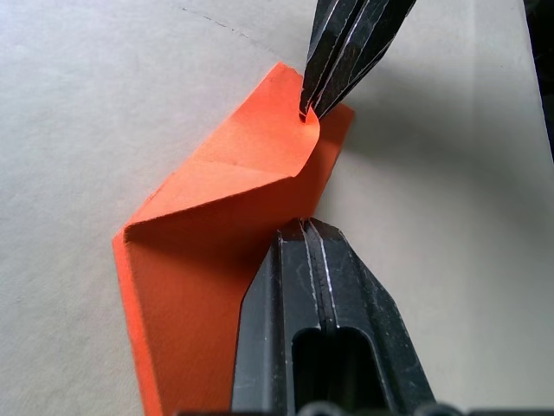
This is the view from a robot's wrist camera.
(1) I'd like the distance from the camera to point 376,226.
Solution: 0.121 metres
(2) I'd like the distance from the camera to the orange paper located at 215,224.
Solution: 0.090 metres
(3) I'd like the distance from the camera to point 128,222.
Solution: 0.088 metres
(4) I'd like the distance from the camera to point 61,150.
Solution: 0.096 metres
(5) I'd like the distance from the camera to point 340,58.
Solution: 0.115 metres
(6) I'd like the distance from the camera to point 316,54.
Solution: 0.121 metres
